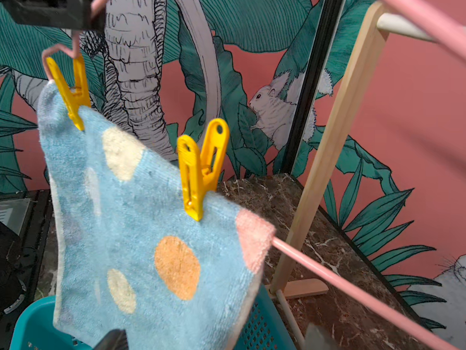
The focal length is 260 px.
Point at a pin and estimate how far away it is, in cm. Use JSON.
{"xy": [74, 96], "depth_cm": 21.8}
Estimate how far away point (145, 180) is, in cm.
19.2
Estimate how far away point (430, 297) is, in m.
0.510
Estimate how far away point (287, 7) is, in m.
0.624
